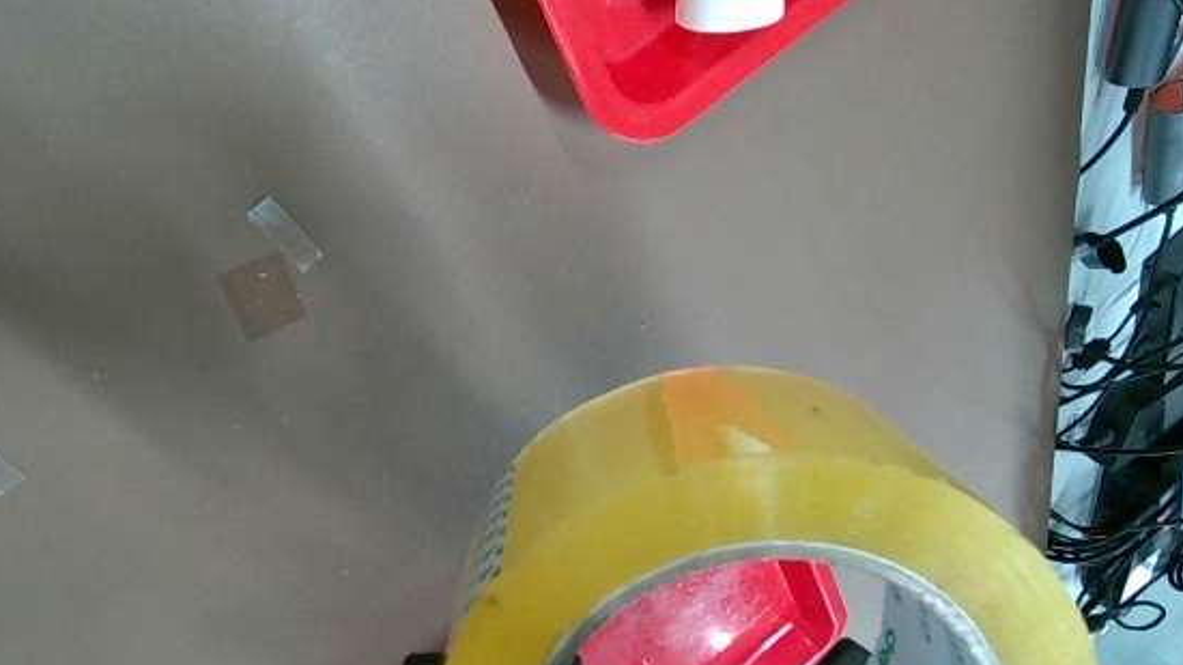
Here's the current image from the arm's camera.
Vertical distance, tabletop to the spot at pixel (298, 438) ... 0.000 metres
